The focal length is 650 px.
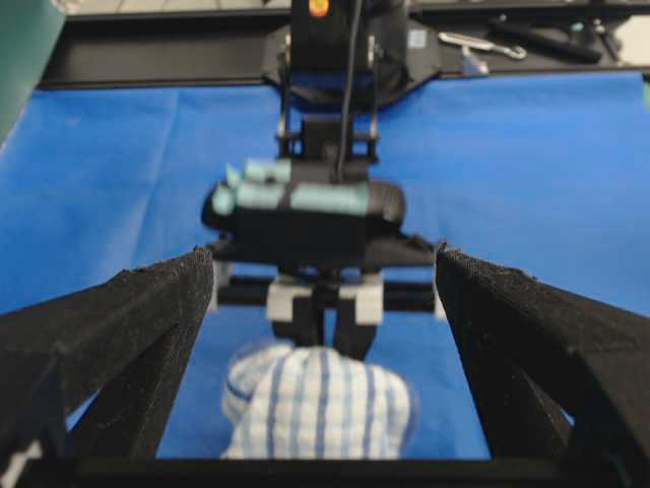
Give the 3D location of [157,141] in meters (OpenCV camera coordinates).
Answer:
(-0.162, -0.102, 0.672)

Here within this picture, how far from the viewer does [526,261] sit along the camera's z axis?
0.531 m

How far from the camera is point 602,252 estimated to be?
1.754 feet

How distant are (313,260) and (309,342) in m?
0.053

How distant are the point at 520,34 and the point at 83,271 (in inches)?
23.17

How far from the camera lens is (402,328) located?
488 mm

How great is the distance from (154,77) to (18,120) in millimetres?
160

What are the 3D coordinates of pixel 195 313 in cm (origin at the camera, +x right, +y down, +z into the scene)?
(-2.8, 1.8, 15.4)

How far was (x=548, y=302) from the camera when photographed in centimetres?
11.5

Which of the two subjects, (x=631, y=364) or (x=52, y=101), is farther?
(x=52, y=101)

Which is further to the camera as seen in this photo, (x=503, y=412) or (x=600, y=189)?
(x=600, y=189)

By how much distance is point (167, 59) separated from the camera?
798 millimetres

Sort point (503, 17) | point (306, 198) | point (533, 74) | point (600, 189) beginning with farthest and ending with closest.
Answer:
point (503, 17) > point (533, 74) > point (600, 189) > point (306, 198)

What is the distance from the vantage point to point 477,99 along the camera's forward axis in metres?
0.699

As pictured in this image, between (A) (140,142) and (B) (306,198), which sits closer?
(B) (306,198)

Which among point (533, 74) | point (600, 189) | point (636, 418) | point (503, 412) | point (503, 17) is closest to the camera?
point (636, 418)

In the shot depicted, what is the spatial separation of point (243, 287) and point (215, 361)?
144mm

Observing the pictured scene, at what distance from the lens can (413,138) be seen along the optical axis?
65.5 centimetres

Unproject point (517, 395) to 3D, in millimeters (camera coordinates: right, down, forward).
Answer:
(41, 32, 130)

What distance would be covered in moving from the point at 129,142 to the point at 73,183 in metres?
0.076

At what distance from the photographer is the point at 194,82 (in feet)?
2.457

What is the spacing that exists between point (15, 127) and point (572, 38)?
2.185 ft

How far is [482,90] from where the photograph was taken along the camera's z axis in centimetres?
71.0
